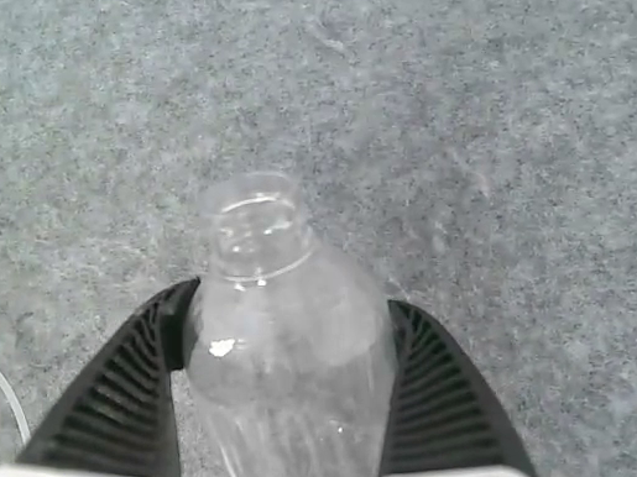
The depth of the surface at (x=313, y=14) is 0.29 m.
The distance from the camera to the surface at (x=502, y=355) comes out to 0.23 m.
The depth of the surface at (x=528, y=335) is 0.24 m.
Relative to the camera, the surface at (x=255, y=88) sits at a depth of 0.28 m.
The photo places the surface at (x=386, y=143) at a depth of 0.27 m.
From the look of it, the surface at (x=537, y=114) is 0.27 m from the camera.
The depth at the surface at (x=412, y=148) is 0.27 m.
